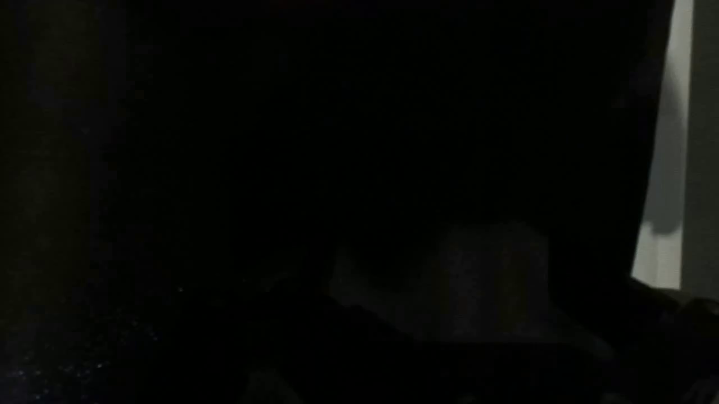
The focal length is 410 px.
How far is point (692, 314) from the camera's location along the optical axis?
11.2cm

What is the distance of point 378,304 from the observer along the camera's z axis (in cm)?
14.7

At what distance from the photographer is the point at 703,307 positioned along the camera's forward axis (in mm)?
114

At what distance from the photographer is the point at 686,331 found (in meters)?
0.110

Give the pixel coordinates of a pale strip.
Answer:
(657, 258)

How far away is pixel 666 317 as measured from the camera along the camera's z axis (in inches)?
3.86

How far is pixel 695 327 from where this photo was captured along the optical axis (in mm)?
111

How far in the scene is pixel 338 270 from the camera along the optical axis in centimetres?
14.0
